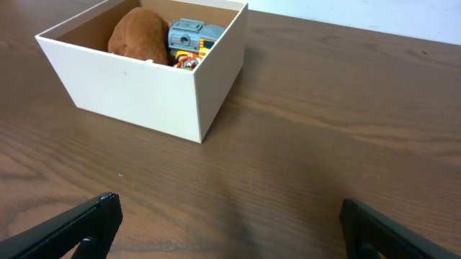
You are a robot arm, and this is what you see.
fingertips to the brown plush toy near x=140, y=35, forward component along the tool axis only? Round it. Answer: ~26 cm.
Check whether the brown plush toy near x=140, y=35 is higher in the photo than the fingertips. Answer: Yes.
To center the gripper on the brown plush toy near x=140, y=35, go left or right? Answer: Left.
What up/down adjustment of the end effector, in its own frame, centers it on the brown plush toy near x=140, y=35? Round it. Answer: Up 6 cm.
